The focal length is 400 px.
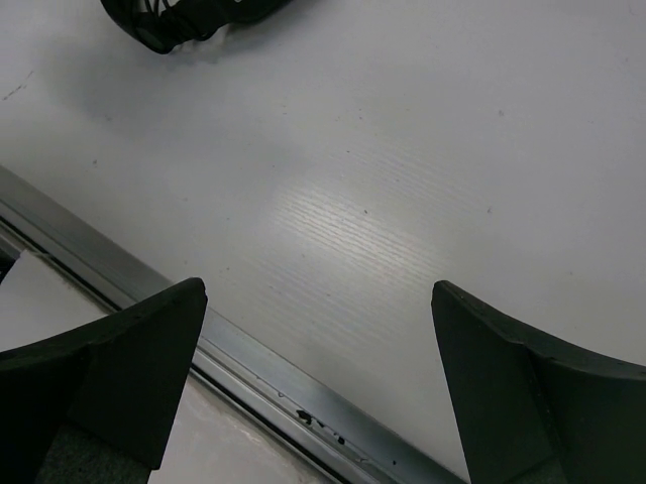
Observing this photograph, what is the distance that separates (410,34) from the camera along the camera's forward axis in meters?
0.27

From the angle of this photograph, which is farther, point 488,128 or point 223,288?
point 223,288

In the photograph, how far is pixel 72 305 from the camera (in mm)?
287

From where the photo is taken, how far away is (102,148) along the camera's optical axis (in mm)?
324

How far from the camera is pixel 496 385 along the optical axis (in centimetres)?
9.1

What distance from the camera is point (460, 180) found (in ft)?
0.77

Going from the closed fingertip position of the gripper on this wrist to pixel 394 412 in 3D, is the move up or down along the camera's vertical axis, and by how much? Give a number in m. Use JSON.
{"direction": "down", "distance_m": 0.077}

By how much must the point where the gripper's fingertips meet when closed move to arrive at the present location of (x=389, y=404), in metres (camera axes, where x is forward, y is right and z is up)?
(0.070, 0.038, -0.073)

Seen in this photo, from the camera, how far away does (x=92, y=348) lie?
0.08m

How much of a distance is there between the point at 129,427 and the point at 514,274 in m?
0.19

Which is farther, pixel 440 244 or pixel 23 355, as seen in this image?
pixel 440 244

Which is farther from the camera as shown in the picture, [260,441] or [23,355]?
[260,441]

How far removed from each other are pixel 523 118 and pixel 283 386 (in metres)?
0.21

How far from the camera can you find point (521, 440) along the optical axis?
80mm

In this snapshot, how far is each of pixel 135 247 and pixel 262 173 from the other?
111mm

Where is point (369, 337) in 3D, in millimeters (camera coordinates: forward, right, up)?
(230, 22, -57)

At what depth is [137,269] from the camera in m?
0.29

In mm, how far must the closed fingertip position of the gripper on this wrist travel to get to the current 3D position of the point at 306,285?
100

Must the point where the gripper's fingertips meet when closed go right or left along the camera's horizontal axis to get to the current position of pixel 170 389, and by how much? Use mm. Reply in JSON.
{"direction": "left", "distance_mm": 43}

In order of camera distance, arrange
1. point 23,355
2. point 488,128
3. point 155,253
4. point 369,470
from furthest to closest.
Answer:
1. point 155,253
2. point 488,128
3. point 369,470
4. point 23,355

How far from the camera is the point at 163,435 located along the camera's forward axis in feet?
0.38

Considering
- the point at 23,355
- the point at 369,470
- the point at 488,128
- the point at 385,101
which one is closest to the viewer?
the point at 23,355

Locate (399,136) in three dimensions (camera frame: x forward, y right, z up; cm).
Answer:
(25.3, 4.3, 6.6)

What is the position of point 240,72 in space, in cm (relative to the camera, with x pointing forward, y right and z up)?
(30.2, -7.0, 12.8)

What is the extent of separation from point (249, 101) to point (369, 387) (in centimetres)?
21.5

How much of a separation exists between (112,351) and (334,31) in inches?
10.61

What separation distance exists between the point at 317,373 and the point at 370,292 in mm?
57
